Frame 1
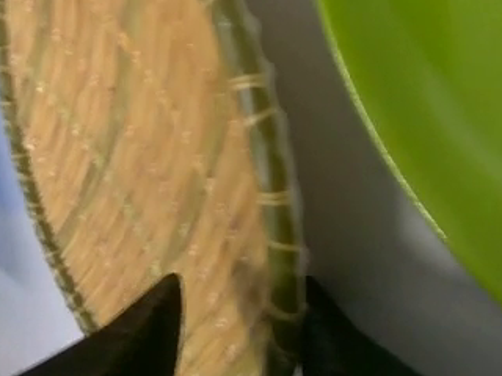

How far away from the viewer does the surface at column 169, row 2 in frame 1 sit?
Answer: approximately 14.0cm
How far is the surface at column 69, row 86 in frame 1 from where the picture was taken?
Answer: approximately 21.0cm
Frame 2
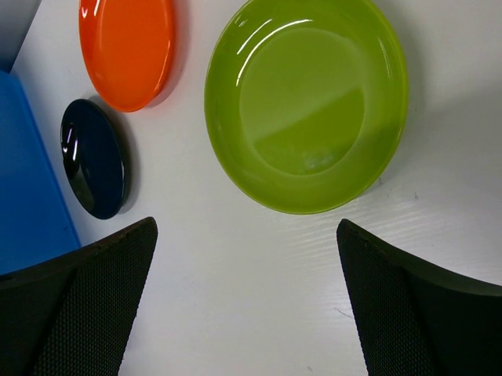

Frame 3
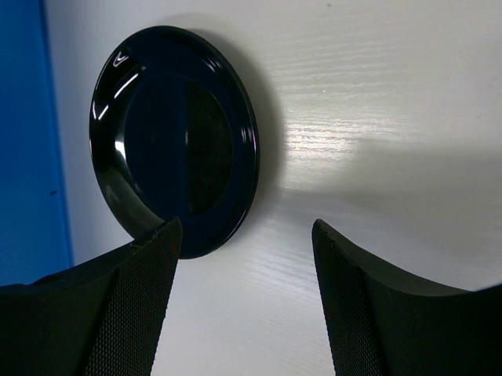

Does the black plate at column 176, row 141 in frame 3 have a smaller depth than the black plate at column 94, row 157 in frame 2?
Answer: yes
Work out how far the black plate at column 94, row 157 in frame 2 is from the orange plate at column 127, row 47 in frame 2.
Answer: approximately 15.1cm
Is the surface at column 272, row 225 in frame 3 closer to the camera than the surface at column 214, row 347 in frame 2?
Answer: yes
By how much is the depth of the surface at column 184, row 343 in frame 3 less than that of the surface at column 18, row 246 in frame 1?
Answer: 13.6cm
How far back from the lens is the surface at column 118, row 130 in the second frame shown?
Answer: approximately 35.7cm
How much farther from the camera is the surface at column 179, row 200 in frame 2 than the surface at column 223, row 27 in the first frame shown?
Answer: 20.9cm
